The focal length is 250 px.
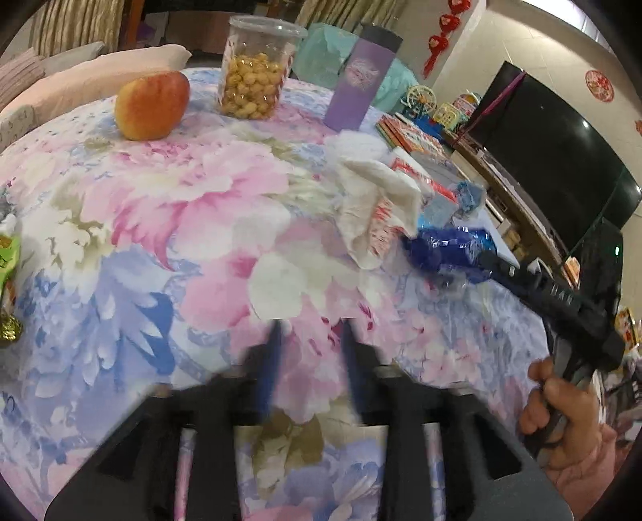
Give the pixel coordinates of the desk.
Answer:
(168, 224)

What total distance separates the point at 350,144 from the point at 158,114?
0.203 metres

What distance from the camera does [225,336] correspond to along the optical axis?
0.128 m

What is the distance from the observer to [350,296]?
17.2 centimetres

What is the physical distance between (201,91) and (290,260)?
36.9cm

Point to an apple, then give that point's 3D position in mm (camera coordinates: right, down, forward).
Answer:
(151, 104), at (-156, -158, 171)

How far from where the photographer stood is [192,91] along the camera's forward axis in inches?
12.17

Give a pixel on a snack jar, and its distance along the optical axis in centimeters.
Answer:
(253,76), 24.3 centimeters

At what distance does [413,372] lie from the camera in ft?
0.495

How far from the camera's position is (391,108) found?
62.75 inches

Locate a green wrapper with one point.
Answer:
(8, 256)

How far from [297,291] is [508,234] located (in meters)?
1.455

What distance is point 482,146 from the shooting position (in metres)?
1.191

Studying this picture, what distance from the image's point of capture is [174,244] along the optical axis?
14.8 cm

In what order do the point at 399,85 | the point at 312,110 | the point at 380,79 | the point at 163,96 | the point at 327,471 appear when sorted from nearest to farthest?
the point at 327,471 → the point at 163,96 → the point at 380,79 → the point at 312,110 → the point at 399,85

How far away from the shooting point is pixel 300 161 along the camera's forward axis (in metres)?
0.259

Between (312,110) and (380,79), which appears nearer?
(380,79)

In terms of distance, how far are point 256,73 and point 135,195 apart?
0.218 meters

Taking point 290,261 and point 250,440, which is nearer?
point 250,440

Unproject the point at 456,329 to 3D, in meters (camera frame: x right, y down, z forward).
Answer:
(0.131, 0.059, 0.186)

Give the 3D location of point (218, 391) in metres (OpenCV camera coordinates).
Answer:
(-0.029, 0.041, 0.067)

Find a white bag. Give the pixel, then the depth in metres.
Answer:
(377, 209), 0.176 metres
